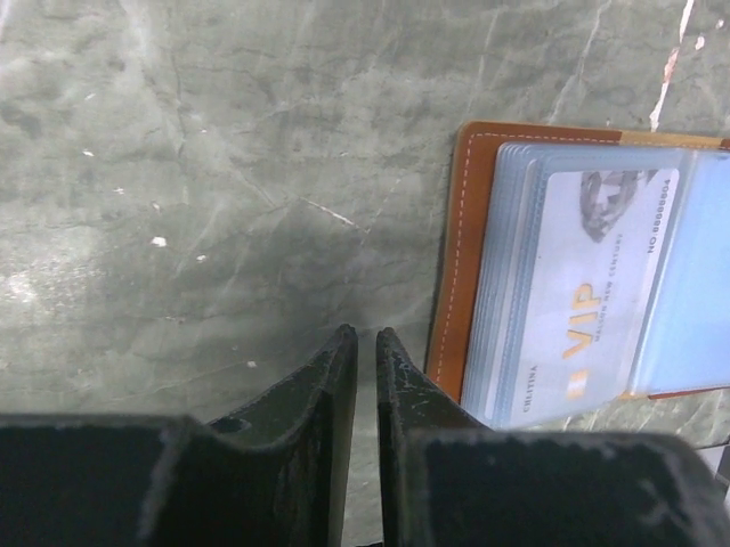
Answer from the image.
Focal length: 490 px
The depth of the surface at (227, 88) is 0.121 m.
The depth of the surface at (307, 497) is 0.064 m.
The depth of the surface at (558, 413) is 0.171 m.
The depth of the surface at (431, 465) is 0.032 m.
The depth of the surface at (626, 258) is 0.157 m.
The depth of the surface at (347, 341) is 0.128 m.
From the lens, the surface at (375, 145) is about 0.136 m away.
The surface at (431, 465) and the surface at (347, 341) are 0.096 m apart.
